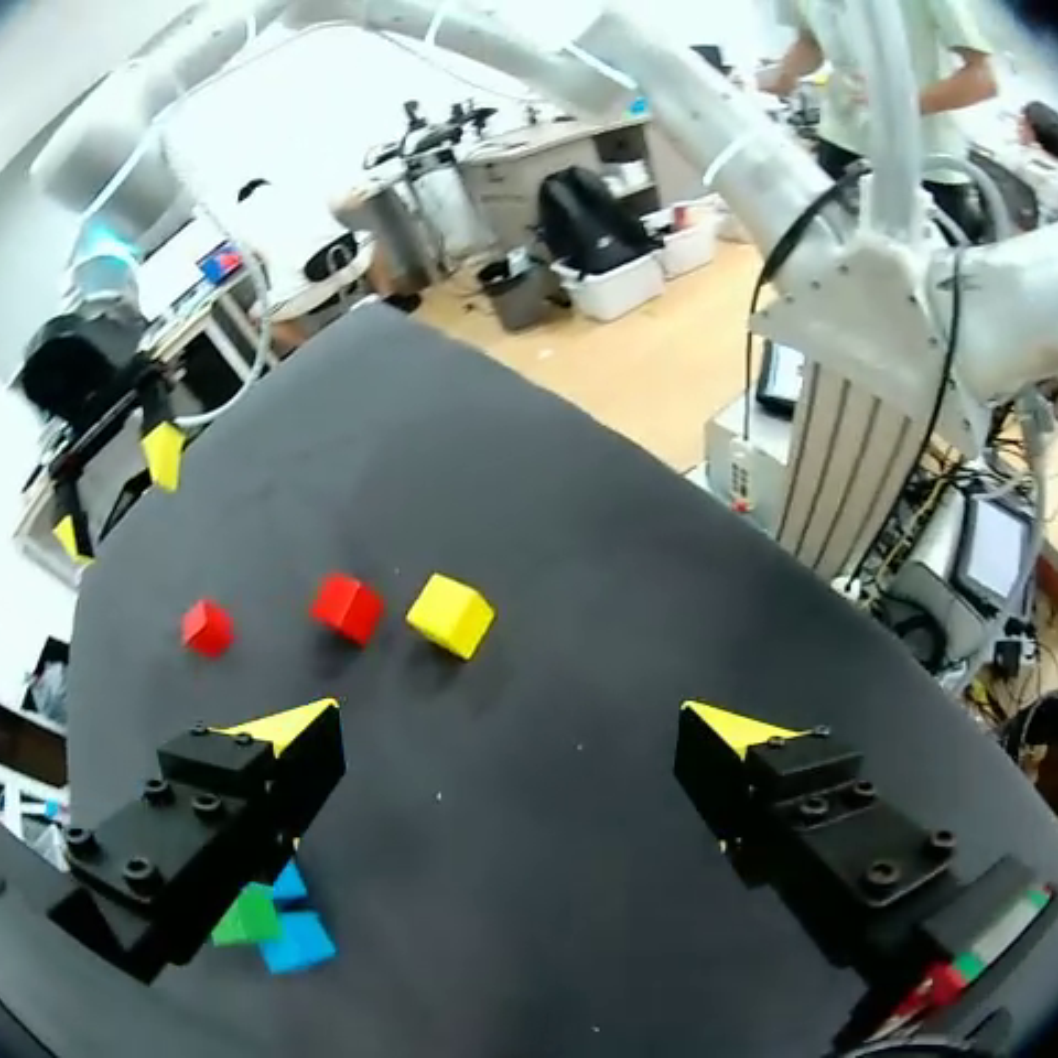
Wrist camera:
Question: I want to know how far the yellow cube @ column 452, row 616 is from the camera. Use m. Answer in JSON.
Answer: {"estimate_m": 0.237}

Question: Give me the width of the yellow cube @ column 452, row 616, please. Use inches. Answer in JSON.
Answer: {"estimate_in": 1.6}

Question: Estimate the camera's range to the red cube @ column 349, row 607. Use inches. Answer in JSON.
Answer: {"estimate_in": 10.4}

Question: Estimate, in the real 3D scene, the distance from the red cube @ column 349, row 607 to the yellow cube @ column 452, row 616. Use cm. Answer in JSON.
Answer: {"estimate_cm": 7.2}

